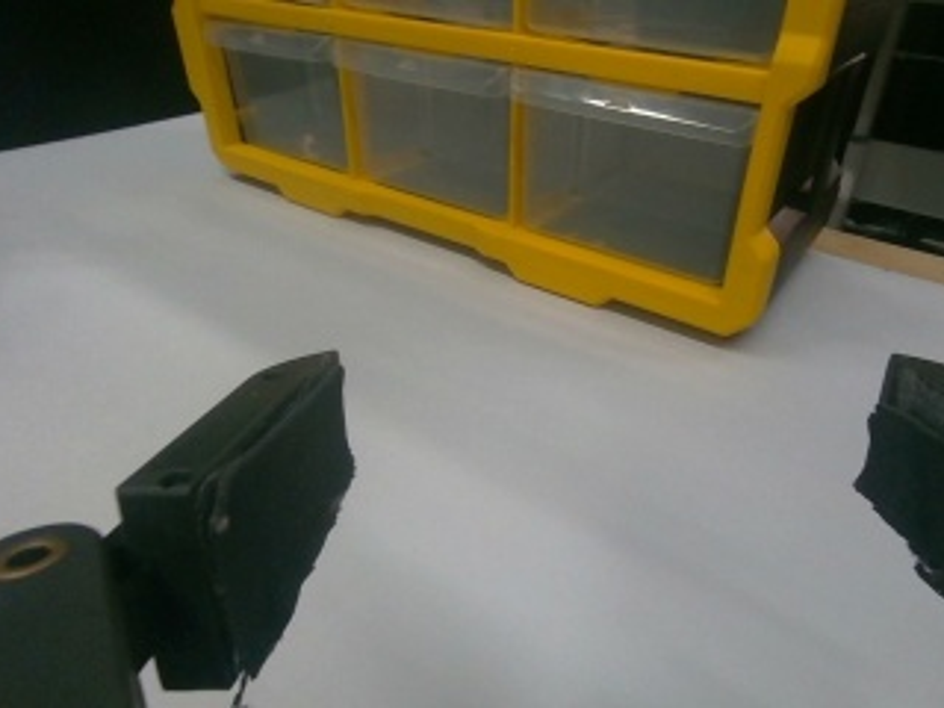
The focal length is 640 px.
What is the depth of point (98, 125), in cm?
59.0
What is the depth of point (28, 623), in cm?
5.2
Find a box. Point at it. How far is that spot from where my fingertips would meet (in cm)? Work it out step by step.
Where the fingertips would meet: pixel (592, 390), depth ≈ 11.2 cm
Box: pixel (635, 154), depth ≈ 28.8 cm
Forward = object depth - fingertip depth = 28.8 - 11.2 = 17.6 cm
Right of the fingertips ≈ 3.3 cm
Down from the fingertips ≈ -9.6 cm
Straight-line distance = sqrt(forward^2 + right^2 + down^2) = sqrt(17.6^2 + 3.3^2 + (-9.6)^2) = 20.3 cm
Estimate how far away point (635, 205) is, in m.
0.300
